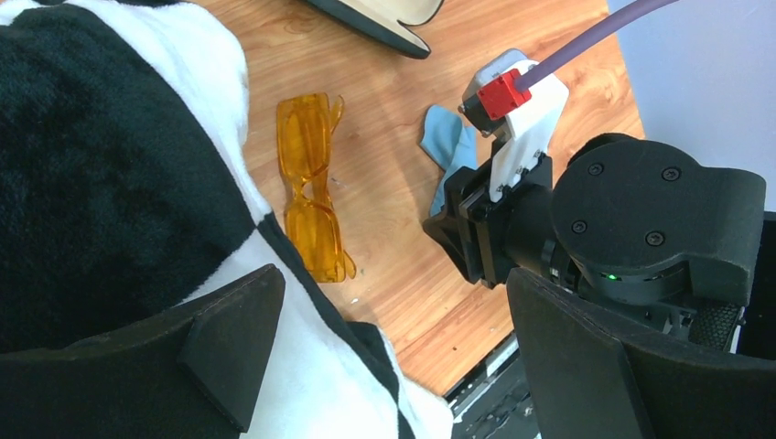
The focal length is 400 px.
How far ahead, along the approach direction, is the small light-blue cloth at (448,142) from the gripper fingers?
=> 8.9in
